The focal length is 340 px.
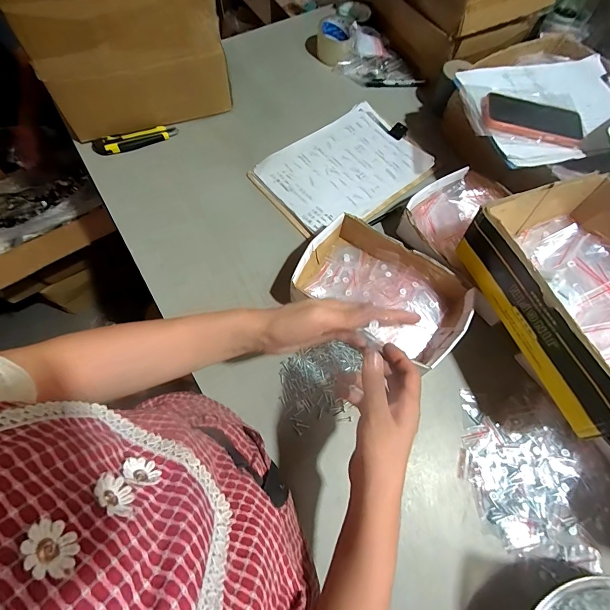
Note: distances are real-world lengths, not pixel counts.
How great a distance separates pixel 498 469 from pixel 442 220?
1.282 feet

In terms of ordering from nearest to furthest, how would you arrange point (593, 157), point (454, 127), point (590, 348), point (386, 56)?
point (590, 348) → point (593, 157) → point (454, 127) → point (386, 56)

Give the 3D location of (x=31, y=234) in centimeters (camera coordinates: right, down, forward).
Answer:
(-83.1, -21.3, 104.6)

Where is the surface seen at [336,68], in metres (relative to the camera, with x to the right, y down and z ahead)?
(0.070, -0.522, 0.761)

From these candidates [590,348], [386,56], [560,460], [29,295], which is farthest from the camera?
[29,295]

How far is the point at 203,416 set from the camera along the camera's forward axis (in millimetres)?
407

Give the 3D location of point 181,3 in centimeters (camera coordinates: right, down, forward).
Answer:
(-19.3, -47.2, 53.9)

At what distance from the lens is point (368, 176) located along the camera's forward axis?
66.2cm

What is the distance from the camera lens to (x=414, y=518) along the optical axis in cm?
45.7

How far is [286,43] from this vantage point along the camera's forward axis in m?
0.783

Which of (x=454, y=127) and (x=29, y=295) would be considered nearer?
(x=454, y=127)

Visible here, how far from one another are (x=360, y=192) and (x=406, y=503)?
511 mm

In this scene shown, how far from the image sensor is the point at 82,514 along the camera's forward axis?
0.190 metres

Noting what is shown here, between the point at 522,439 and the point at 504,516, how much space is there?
105 mm

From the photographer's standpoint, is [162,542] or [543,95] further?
[543,95]

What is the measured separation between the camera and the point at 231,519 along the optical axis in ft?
0.854

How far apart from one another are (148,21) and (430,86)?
554 millimetres

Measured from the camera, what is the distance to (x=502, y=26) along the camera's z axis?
2.176 feet

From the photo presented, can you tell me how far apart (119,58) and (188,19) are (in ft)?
0.470

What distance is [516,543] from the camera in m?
0.446

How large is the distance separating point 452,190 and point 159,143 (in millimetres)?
564

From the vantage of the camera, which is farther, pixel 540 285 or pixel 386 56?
pixel 386 56

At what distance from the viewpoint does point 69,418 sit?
245 mm
